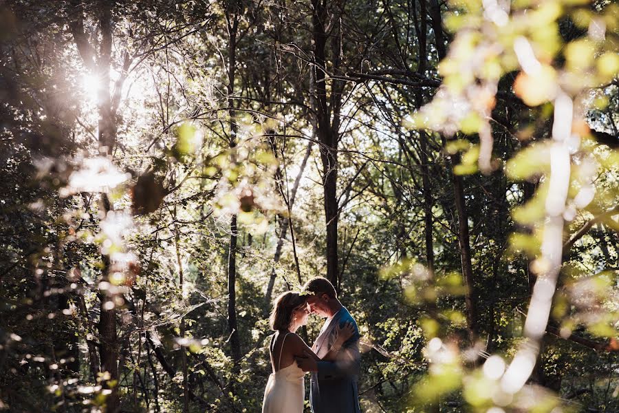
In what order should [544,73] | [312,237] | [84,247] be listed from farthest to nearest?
[312,237], [84,247], [544,73]

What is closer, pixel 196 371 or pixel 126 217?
pixel 126 217

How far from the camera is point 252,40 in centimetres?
998

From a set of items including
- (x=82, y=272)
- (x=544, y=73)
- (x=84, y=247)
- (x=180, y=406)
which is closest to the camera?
(x=544, y=73)

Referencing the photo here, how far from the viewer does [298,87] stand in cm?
557

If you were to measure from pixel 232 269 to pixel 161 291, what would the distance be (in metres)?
4.03

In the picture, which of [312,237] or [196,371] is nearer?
[196,371]

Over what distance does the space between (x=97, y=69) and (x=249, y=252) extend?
226cm

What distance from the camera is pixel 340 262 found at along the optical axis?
11859 mm

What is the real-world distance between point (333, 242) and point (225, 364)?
2.49 meters

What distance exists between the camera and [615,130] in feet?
30.0

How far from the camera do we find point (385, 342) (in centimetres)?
658

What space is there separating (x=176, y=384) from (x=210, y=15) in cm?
469

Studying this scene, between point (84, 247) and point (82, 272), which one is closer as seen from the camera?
point (84, 247)

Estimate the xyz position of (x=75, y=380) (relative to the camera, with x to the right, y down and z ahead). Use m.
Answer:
(-1.01, 0.75, 2.26)

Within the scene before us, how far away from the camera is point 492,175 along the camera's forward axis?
816 cm

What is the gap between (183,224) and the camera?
13.7ft

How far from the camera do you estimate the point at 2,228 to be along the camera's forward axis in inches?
131

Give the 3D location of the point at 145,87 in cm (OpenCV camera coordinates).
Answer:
(-163, -118, 519)

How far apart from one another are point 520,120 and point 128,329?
4.08 metres

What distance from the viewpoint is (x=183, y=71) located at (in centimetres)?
465

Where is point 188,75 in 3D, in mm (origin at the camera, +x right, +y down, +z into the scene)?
(-1023, -1111, 4438)

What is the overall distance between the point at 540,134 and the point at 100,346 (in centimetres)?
417
